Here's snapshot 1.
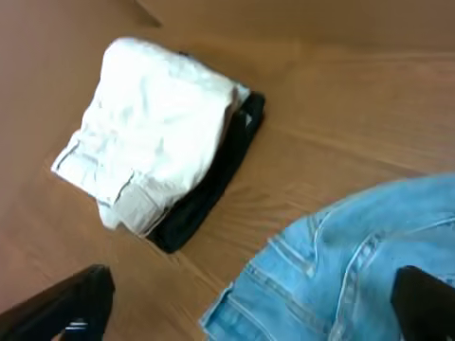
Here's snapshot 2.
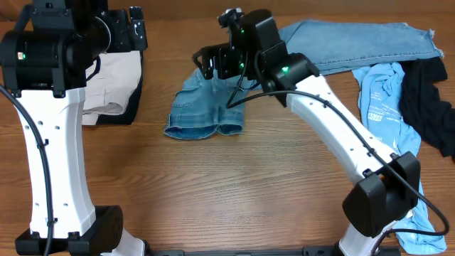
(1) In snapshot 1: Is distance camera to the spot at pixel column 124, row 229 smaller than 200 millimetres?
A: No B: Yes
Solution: A
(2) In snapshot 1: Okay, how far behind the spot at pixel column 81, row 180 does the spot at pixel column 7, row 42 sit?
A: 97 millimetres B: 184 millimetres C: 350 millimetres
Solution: B
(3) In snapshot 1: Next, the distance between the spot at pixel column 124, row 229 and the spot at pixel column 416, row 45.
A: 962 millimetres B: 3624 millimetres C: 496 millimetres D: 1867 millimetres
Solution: C
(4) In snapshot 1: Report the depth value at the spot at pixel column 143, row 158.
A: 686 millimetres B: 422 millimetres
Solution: B
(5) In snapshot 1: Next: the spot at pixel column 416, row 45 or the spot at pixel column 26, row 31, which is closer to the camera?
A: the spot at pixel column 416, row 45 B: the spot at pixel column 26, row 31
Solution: A
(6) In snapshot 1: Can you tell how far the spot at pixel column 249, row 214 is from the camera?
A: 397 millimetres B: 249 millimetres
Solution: A
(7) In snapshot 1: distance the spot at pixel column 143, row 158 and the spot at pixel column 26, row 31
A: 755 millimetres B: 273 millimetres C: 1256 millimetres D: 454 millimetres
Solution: D
